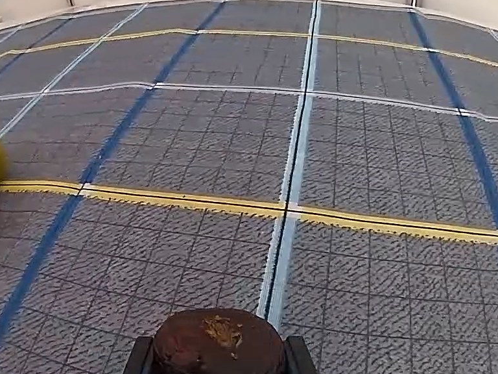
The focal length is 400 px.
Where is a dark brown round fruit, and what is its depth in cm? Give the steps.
Pixel: (220, 360)
Opposite edges: (155, 363), (283, 363)
Span in pixels = 283 - 155 = 128 px
True span ≈ 3.4 cm
Distance = focal length × true span / span in pixels = 400 × 3.4 / 128 = 10.6 cm
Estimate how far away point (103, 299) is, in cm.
14.9
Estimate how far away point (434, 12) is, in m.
0.349
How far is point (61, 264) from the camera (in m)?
0.162
